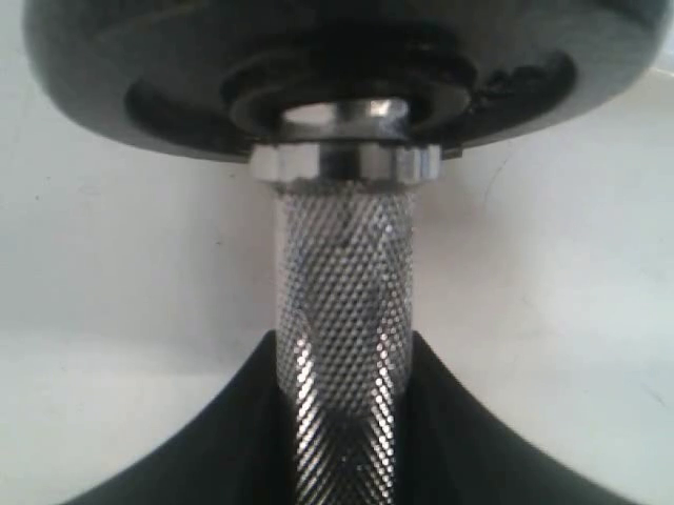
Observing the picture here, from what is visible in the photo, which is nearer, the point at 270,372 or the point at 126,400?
the point at 270,372

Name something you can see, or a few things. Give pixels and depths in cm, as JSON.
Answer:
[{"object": "bar", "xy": [342, 285], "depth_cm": 8.1}]

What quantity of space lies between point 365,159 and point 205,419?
0.149ft

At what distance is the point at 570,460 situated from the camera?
0.162 meters

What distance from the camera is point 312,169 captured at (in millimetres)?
77

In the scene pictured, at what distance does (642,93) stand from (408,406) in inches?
4.71

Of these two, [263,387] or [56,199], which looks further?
[56,199]

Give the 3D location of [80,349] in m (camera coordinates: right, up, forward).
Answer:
(-0.065, -0.031, 0.133)

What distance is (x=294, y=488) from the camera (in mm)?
88

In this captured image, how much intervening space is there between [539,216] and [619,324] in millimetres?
44

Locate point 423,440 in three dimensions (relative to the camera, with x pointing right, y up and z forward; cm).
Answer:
(1.4, -3.3, 8.1)

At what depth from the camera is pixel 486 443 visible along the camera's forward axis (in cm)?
7.2

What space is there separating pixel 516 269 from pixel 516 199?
0.020 m

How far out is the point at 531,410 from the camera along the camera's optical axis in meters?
0.158

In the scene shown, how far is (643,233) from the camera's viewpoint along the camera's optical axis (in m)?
0.157

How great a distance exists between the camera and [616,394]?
6.39 inches

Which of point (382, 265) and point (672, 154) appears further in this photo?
point (672, 154)

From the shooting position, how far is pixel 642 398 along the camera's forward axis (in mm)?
165
